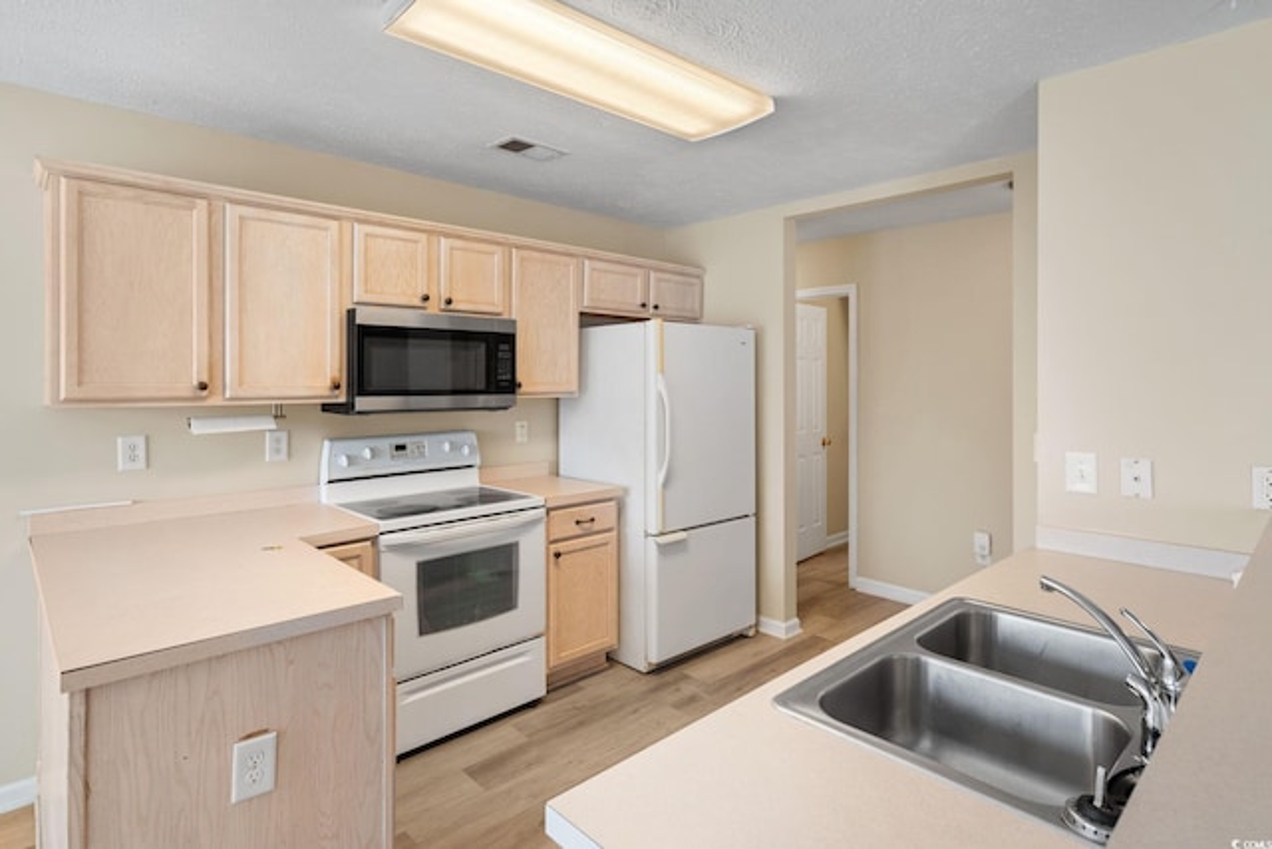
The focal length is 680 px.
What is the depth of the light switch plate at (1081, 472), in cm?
205.1
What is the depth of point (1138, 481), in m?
1.949
